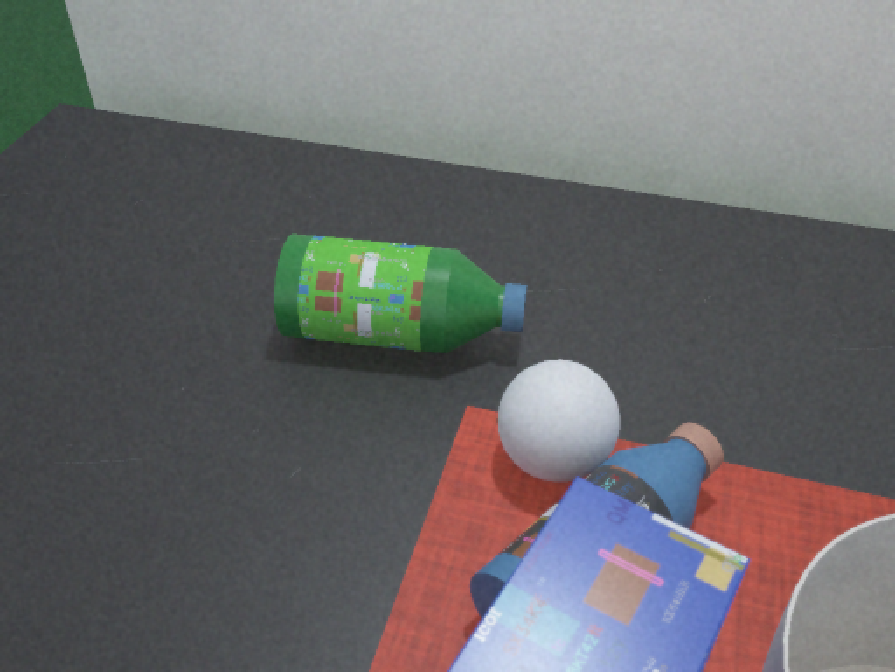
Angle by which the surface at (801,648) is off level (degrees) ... 82
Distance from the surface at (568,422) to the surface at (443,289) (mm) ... 123
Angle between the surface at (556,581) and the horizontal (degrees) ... 0
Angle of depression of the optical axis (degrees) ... 43
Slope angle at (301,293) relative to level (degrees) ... 56
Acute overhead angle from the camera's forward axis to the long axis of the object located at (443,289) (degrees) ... 82
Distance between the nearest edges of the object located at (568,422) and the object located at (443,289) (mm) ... 48
